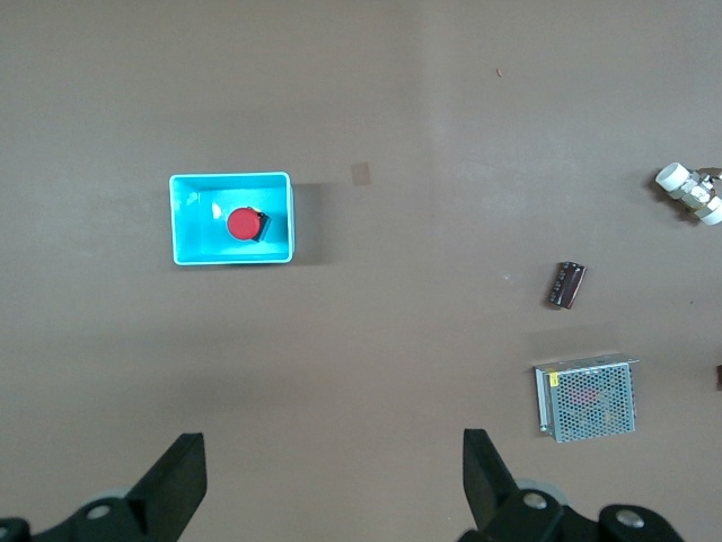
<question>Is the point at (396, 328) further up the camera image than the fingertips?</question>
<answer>Yes.</answer>
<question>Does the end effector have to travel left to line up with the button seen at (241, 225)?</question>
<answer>Yes.</answer>
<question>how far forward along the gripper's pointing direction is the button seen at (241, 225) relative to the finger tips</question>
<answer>36.1 centimeters.</answer>
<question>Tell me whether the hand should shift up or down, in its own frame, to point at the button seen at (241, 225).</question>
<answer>Up.</answer>
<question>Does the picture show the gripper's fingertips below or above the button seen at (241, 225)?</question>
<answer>Below.</answer>
